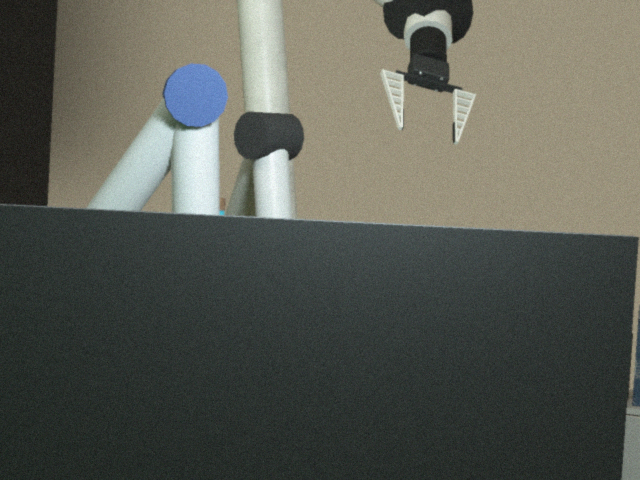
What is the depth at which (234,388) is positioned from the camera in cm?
193.0

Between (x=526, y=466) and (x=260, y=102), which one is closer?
(x=526, y=466)

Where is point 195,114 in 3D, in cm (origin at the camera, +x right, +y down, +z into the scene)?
(-16.6, -16.8, 247.6)

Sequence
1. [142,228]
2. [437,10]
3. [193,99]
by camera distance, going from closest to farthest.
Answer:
[142,228] < [193,99] < [437,10]

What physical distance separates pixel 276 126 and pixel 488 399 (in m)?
0.790

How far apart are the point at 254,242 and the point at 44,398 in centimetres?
26.9

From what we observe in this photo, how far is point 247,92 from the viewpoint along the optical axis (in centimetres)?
299.3

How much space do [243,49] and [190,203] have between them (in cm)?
56.8

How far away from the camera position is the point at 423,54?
283.3cm

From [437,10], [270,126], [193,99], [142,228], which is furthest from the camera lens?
[437,10]

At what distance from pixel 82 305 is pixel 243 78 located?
1.158 metres

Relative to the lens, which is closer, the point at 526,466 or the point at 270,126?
the point at 526,466

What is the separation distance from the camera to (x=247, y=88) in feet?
9.819

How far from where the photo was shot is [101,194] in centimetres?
255.3

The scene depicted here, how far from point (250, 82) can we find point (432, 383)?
44.32 inches

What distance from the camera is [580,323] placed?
198.4cm

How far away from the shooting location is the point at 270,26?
9.809 ft

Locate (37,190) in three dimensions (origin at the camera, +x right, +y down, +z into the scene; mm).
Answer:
(-1188, -208, 7790)

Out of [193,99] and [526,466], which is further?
[193,99]

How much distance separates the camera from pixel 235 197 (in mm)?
2771

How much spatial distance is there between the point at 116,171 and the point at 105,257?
0.658 meters

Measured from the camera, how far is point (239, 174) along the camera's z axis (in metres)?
2.742

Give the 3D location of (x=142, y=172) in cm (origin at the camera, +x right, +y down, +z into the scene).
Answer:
(-24.2, -9.2, 252.6)
